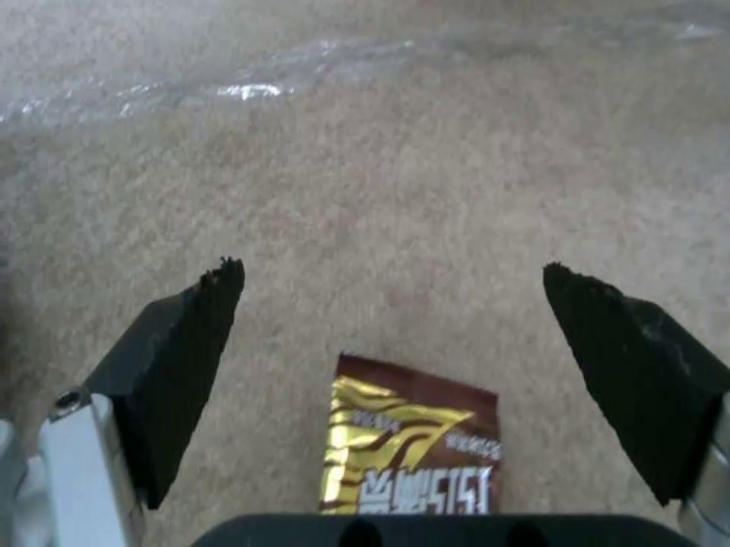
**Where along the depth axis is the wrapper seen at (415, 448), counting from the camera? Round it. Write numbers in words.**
sixteen centimetres

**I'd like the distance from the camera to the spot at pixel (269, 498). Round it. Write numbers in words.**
seventeen centimetres

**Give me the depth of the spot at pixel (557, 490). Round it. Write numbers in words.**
seventeen centimetres

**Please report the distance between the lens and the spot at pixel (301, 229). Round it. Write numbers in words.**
twenty-four centimetres

